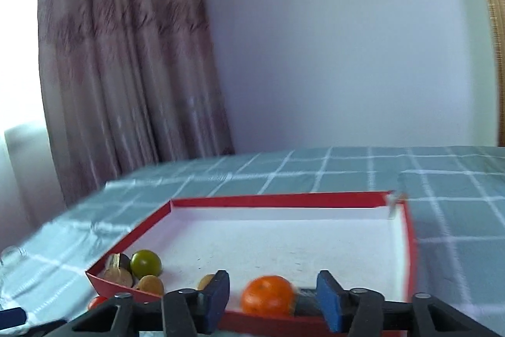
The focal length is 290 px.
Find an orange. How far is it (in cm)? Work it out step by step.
Position in the image: (271, 296)
Opposite edges: (241, 295), (295, 295)
Apparent span = 295 - 241 = 54 px
Actual span ≈ 4.2 cm
Depth = focal length * actual span / apparent span = 290 * 4.2 / 54 = 22.6 cm
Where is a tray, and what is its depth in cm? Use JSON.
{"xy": [294, 237], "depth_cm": 33.1}
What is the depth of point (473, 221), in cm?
29.4
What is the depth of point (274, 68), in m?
1.161
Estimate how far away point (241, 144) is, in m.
1.440
